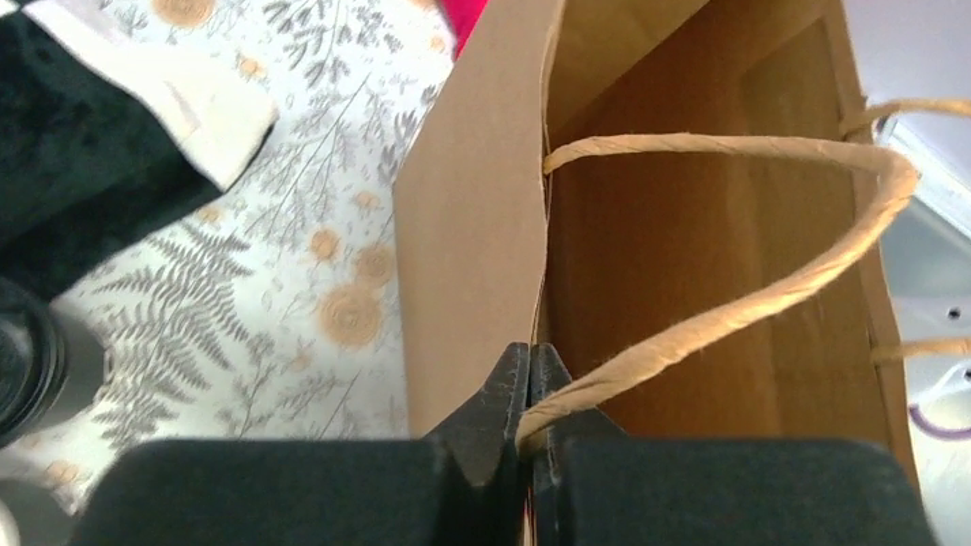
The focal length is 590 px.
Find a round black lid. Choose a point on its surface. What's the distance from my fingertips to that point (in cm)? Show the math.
Where the fingertips would meet: pixel (533, 348), depth ≈ 14.9 cm
Round black lid: pixel (7, 330), depth ≈ 26.5 cm
Ahead = object depth − fingertip depth = 26.5 − 14.9 = 11.6 cm
Right of the fingertips ≈ -24.3 cm
Down from the fingertips ≈ 0.7 cm
Total distance = √(ahead² + right² + down²) = √(11.6² + (-24.3)² + 0.7²) = 26.9 cm
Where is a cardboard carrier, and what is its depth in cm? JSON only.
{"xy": [642, 40], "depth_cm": 21.2}
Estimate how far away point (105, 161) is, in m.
0.346
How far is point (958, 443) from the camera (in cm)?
54.6
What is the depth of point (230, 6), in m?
0.438
